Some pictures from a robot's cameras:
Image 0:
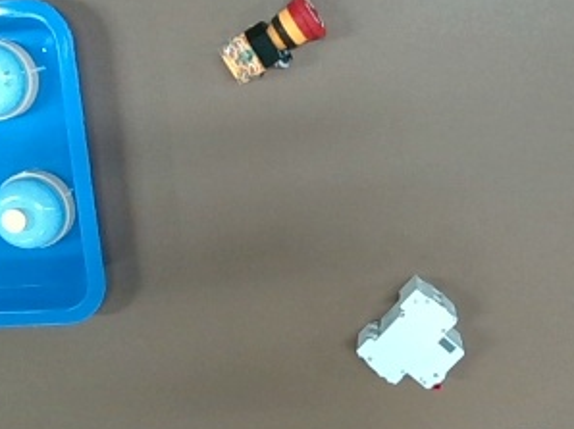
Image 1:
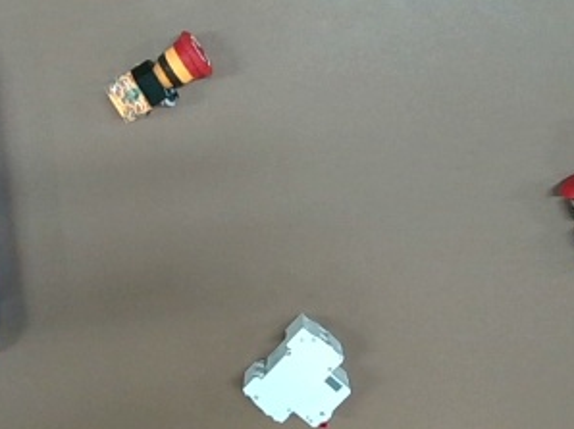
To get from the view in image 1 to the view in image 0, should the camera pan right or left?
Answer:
left
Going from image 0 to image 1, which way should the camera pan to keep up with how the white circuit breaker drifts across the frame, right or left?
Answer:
left
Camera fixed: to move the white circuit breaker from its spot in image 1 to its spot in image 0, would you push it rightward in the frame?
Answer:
yes
